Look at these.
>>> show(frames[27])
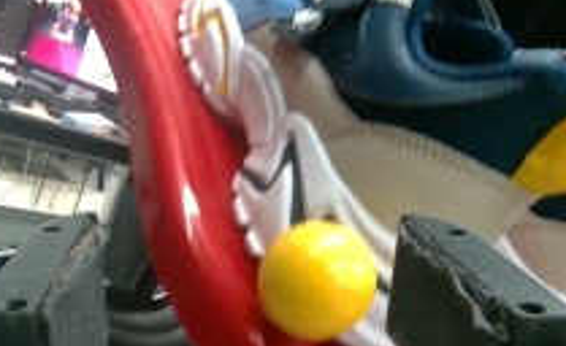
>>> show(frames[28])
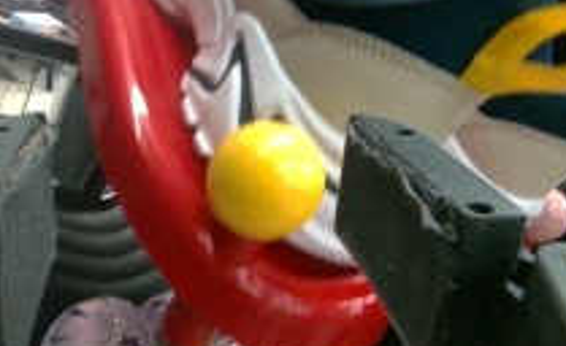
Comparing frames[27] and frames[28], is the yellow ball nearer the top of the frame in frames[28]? yes
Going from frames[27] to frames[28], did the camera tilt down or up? down
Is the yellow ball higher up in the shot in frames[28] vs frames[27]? yes
